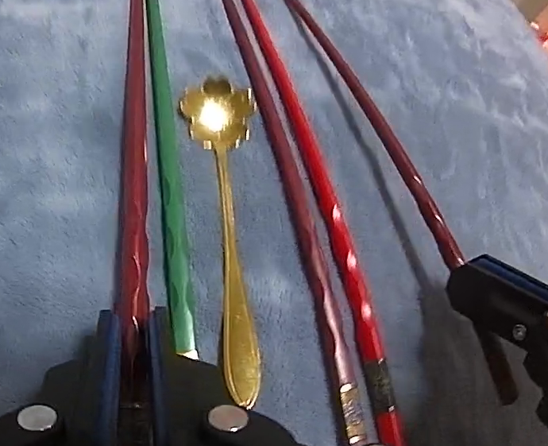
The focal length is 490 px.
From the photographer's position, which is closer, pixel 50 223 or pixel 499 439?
pixel 50 223

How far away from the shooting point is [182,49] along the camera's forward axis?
7.77 inches

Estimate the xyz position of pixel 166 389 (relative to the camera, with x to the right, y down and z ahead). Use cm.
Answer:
(-1.9, 3.1, 8.6)

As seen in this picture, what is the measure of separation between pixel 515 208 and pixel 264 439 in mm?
242

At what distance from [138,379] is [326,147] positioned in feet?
0.425

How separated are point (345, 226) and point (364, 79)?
95 mm

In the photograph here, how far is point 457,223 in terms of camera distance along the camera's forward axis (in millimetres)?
231

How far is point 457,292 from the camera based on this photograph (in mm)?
181

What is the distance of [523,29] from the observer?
425 mm

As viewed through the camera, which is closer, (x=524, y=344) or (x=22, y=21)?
(x=524, y=344)

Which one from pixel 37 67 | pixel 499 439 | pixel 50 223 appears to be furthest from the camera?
pixel 499 439

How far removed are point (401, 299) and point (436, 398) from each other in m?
0.044

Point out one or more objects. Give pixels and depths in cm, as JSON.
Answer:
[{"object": "gold spoon", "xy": [224, 189], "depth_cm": 17.7}, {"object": "green chopstick", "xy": [164, 126], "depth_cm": 17.4}, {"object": "bright red chopstick", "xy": [317, 164], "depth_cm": 19.9}, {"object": "outermost dark red chopstick", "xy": [388, 133], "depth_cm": 22.6}]

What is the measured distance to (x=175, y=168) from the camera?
16.9cm

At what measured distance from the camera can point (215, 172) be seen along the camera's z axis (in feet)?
0.586

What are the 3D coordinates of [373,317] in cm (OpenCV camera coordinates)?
(3.9, 3.5, 18.0)

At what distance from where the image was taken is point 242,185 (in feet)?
0.596

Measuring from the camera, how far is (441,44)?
1.007 ft
